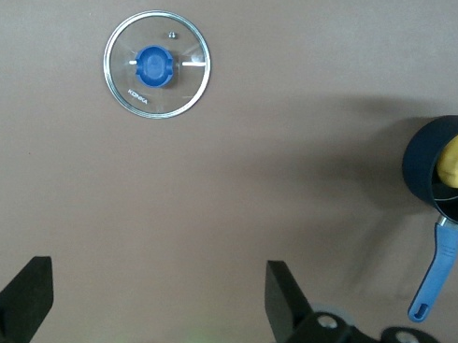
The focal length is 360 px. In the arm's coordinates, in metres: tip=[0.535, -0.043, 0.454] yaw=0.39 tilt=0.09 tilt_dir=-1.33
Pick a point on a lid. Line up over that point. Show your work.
Lid: at (158, 65)
Where the gripper would land: (180, 133)
Error right in the image ≈ -0.029 m
Error up in the image ≈ 0.111 m
Image right, in the arm's axes = (cos(yaw), sin(yaw)) = (cos(0.39), sin(0.39)) = (0.925, 0.380)
Image up, in the arm's axes = (-sin(yaw), cos(yaw)) = (-0.380, 0.925)
Move = error right × image right + error up × image up = -0.029 × (0.925, 0.380) + 0.111 × (-0.380, 0.925) = (-0.069, 0.092) m
New position = tip + move = (0.535, -0.043) + (-0.069, 0.092) = (0.466, 0.049) m
Length of the move = √((-0.069)² + 0.092²) = 0.115 m
Lined up before moving (within 0.02 m)? 0.115 ≥ 0.02, so no
